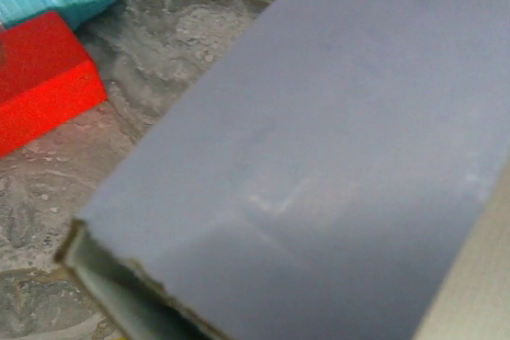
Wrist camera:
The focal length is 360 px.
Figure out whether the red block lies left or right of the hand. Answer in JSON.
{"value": "left"}
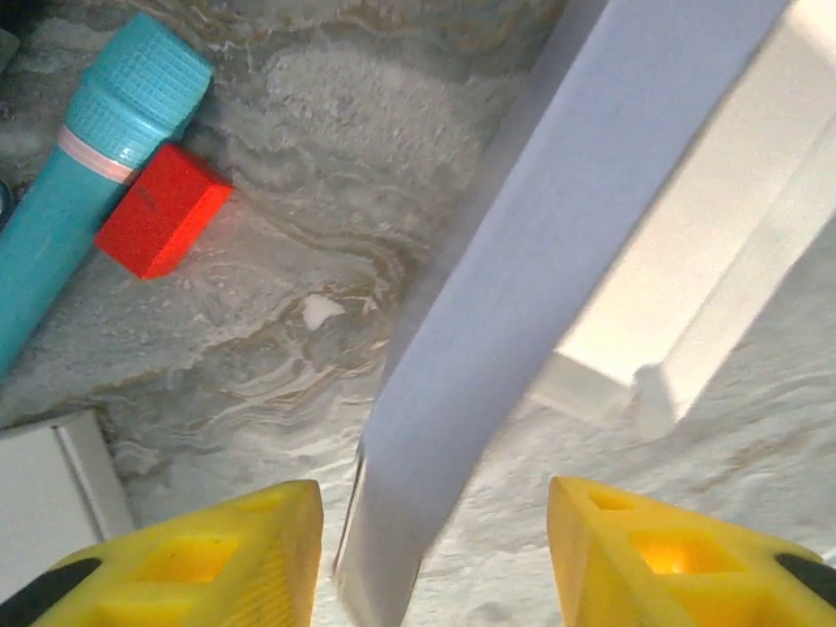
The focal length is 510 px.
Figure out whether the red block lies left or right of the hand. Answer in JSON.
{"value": "left"}
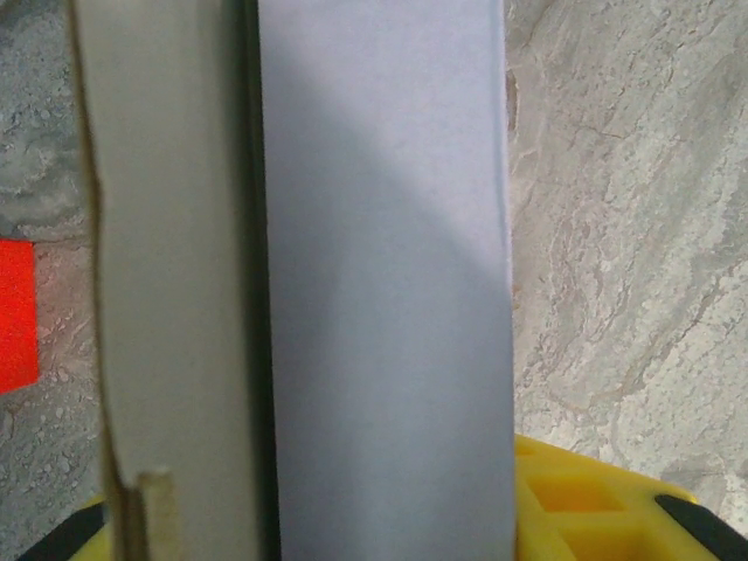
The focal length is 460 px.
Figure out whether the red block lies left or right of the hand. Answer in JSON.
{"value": "left"}
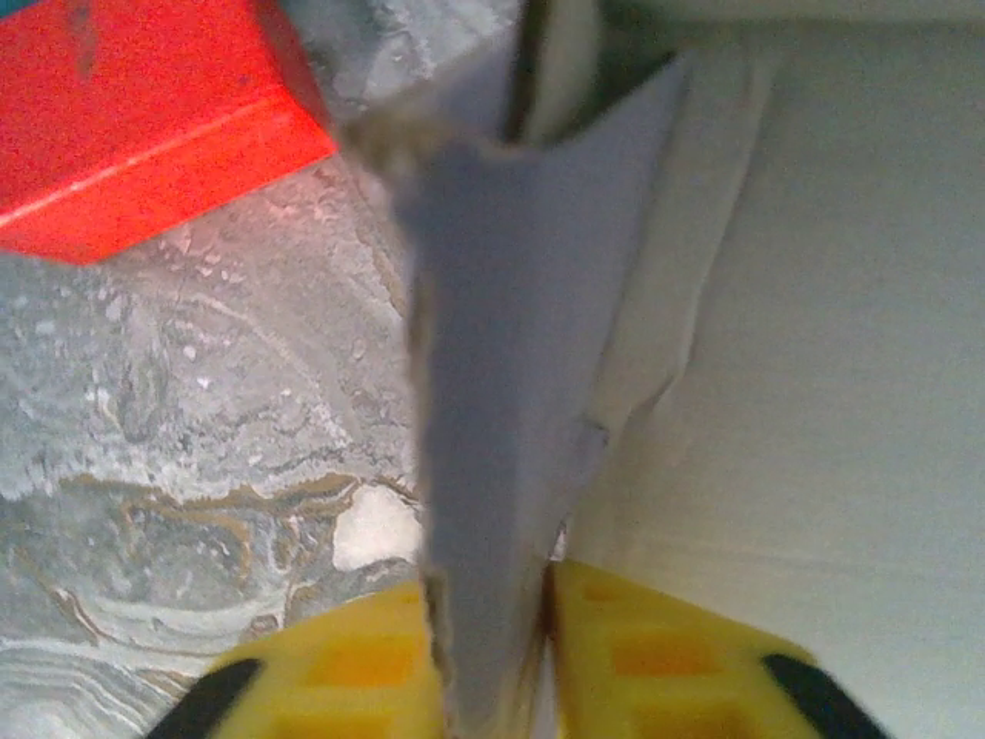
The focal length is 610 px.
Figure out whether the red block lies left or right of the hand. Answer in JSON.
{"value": "left"}
